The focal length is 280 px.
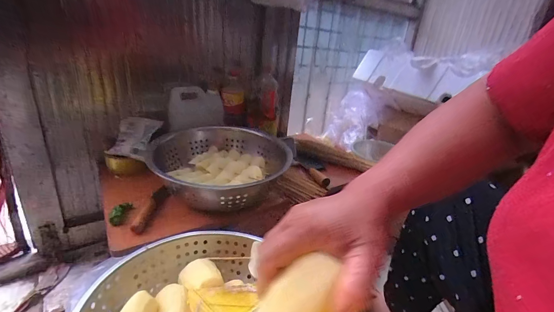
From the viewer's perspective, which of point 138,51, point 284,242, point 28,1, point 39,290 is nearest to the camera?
point 284,242

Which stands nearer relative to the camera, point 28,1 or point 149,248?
point 149,248

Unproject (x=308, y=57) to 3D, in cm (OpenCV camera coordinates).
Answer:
(13.6, -43.0, 122.5)

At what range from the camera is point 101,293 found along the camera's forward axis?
40.0 cm

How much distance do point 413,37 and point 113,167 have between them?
5.299ft

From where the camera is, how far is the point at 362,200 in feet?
0.857

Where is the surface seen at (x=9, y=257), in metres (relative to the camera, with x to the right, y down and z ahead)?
(-0.770, 0.290, 0.806)

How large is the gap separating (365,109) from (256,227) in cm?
95.1

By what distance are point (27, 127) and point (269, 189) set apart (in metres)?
0.627

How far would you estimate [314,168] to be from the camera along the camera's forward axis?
3.039 ft

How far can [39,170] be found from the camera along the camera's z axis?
75.1 centimetres

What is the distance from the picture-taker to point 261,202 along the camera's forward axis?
719 mm

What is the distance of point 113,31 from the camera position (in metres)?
0.840

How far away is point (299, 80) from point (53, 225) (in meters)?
1.007

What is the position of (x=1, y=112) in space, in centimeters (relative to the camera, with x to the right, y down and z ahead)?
(-64.3, -10.0, 65.5)

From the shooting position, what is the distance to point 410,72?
1.142 meters

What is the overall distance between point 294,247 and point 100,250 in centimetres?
92.1

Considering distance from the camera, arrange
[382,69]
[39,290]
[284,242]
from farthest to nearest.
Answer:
[382,69], [39,290], [284,242]

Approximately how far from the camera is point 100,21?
774 mm

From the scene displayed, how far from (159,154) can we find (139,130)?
157mm

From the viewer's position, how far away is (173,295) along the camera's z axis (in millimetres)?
447

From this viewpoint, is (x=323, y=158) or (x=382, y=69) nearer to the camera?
(x=323, y=158)

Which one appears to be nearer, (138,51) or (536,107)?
(536,107)
